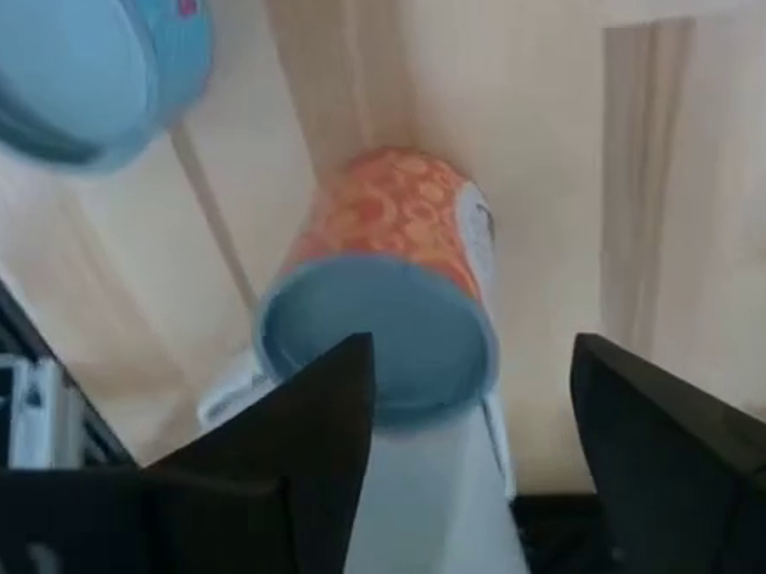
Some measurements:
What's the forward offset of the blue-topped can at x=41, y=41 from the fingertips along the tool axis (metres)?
0.058 m
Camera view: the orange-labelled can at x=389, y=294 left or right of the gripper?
left
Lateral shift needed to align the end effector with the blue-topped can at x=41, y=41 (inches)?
left 4.3 in
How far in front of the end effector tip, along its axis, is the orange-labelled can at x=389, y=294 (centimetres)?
3.4 cm
